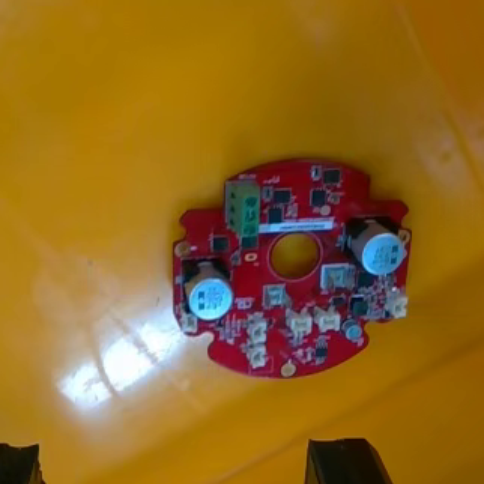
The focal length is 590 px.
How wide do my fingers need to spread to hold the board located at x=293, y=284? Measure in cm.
Side to side, the width of the board located at x=293, y=284 is about 9.0 cm.
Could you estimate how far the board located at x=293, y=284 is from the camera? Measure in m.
Relative to the camera, the board located at x=293, y=284 sits at a depth of 0.224 m.
